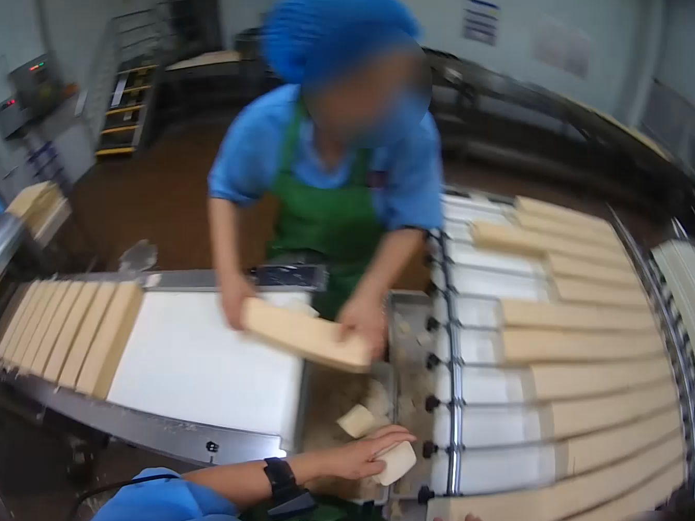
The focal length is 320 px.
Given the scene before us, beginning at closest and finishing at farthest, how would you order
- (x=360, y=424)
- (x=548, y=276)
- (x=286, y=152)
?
(x=286, y=152) < (x=360, y=424) < (x=548, y=276)

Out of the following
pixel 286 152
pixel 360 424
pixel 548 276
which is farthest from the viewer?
pixel 548 276

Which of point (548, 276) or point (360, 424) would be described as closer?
point (360, 424)

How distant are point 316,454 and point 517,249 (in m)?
0.825

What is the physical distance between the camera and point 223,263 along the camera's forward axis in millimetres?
719

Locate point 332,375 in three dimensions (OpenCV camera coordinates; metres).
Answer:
(-0.060, 0.488, 1.295)

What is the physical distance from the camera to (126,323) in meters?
0.728

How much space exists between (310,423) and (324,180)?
3.777ft

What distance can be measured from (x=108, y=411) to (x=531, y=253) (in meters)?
1.288

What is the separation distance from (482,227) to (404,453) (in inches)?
28.97

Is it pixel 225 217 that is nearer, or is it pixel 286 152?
pixel 286 152

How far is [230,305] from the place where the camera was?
0.694 meters

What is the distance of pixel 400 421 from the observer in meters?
1.328

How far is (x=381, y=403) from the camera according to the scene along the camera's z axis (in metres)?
1.259

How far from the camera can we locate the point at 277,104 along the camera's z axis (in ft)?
1.870

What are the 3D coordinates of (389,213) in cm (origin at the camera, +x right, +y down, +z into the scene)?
(9.6, -10.4, 70.7)

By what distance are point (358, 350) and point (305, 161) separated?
1.295ft

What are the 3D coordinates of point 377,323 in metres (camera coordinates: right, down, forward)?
(0.060, 0.127, 0.632)

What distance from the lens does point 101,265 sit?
2078mm

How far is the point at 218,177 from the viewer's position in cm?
70.6

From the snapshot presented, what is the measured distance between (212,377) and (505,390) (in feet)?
2.177

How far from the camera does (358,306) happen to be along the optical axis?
64.3 cm
